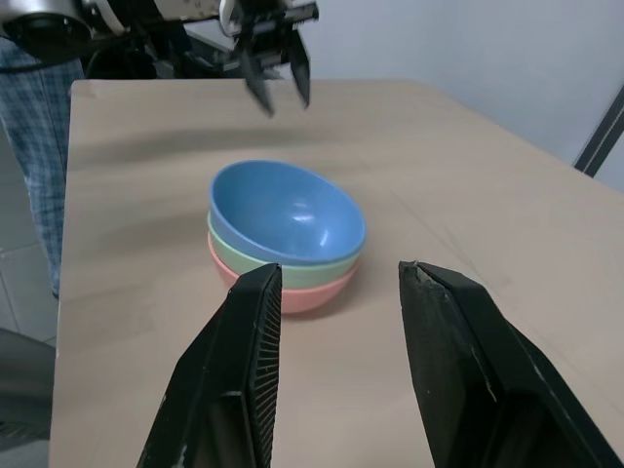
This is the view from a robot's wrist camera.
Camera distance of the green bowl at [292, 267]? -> ~0.273 metres.
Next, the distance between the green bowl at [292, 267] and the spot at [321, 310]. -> ~0.083 metres.
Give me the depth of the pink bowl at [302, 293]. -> ~0.288 metres.
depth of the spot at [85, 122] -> ~0.557 metres.
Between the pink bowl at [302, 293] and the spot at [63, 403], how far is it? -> ~0.177 metres.
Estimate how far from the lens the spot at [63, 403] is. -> ~0.253 metres.
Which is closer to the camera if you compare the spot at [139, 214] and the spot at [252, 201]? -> The spot at [252, 201].
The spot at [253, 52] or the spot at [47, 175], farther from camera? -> The spot at [47, 175].
